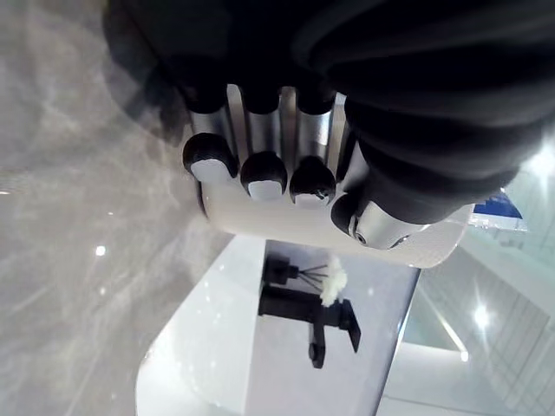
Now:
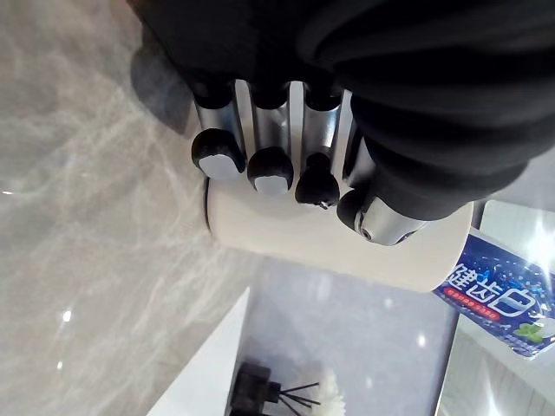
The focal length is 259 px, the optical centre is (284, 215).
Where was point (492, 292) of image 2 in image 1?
hidden
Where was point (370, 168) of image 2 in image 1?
on the gripper
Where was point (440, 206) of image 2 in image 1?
on the gripper
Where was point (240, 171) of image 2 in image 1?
on the gripper
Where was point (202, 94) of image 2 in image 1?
on the gripper
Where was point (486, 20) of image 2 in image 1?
on the gripper
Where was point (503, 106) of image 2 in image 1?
on the gripper
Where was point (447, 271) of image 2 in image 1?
hidden
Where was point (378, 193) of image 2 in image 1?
on the gripper
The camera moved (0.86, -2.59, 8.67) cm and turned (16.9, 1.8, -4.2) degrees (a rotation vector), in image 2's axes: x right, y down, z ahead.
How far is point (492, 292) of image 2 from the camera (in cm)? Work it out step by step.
Match in image 1: hidden, so can't triangulate
Estimated depth ≈ 15.2 cm
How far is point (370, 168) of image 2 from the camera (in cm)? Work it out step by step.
Match in image 1: it moves with the camera, so can't triangulate
Estimated depth ≈ 7.8 cm
